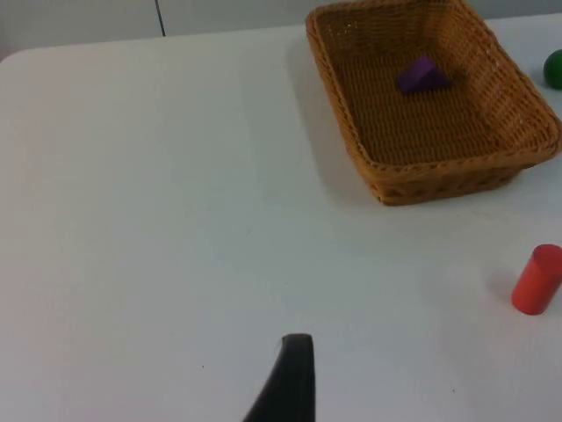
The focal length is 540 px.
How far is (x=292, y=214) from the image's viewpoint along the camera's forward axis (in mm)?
527

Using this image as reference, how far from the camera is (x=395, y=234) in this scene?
509mm

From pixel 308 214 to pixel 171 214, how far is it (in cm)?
13.5

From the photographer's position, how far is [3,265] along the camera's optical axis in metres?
0.49

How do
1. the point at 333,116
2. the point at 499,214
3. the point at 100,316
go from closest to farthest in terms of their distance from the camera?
the point at 100,316
the point at 499,214
the point at 333,116

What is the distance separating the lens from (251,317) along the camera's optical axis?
45.3cm

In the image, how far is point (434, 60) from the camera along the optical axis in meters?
0.68

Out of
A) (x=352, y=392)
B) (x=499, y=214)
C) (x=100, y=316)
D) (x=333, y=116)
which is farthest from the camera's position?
(x=333, y=116)

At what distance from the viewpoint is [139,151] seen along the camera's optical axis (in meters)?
0.59

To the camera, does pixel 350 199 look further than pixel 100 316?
Yes

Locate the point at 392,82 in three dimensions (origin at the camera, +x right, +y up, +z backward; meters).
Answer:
(0.131, 0.168, -0.655)

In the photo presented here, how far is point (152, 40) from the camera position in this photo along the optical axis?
2.414 feet

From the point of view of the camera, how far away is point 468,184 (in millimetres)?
516

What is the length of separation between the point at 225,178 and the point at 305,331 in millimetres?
197

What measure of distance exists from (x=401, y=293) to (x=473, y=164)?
0.431 feet

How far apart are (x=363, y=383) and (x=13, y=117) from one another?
0.50m

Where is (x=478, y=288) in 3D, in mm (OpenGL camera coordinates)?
(167, -59, -468)

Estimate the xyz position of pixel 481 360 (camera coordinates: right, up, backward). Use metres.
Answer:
(0.154, -0.109, -0.425)

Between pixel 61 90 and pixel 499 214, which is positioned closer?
pixel 499 214

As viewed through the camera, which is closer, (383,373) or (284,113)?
(383,373)

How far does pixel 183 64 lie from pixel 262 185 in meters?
0.24

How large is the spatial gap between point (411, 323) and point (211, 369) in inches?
6.58

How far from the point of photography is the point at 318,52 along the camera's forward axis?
60.3 cm
